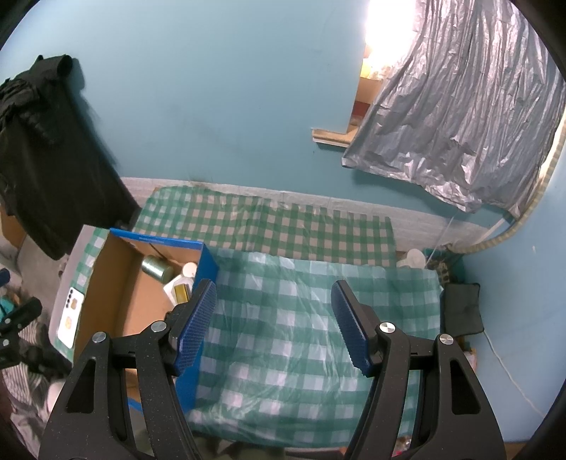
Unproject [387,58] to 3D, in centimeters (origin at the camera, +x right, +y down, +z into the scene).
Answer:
(32.7, -49.2, 42.0)

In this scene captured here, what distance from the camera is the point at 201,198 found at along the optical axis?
93.2 centimetres

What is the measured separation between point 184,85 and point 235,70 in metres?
0.175

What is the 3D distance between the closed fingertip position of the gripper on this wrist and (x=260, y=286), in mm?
295

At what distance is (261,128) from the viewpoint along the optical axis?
2.112 ft

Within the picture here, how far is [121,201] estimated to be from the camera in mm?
1016

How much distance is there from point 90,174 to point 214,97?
2.390 ft

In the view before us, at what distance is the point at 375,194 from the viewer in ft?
2.642

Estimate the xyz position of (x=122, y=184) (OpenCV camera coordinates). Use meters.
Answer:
(-0.863, -0.249, 0.999)

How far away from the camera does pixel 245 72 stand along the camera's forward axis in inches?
18.83

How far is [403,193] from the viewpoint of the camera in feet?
2.501

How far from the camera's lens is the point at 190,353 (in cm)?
7.3

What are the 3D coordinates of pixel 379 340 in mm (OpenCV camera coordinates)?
(41, 44, 70)

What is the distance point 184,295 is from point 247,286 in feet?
0.412

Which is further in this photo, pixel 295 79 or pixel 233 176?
pixel 233 176

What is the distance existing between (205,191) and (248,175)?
23.4 centimetres

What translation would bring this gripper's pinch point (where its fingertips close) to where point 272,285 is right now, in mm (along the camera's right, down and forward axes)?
(-5, 73, 286)

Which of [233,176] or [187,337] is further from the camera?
[233,176]

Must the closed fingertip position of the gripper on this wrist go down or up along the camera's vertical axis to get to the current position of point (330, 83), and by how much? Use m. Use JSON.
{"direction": "up", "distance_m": 0.421}

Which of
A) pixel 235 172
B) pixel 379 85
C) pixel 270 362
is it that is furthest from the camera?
pixel 235 172

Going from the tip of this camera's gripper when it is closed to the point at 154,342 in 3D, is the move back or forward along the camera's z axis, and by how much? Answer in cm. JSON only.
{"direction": "back", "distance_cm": 6.5}

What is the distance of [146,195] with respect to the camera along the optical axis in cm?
108.1

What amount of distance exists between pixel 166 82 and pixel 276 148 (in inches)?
17.27

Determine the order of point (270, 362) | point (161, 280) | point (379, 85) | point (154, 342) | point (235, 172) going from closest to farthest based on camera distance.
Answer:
point (154, 342) < point (270, 362) < point (161, 280) < point (379, 85) < point (235, 172)

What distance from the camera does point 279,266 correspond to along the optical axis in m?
0.434

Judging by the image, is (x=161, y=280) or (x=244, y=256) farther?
(x=244, y=256)

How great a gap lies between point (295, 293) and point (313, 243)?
1.473ft
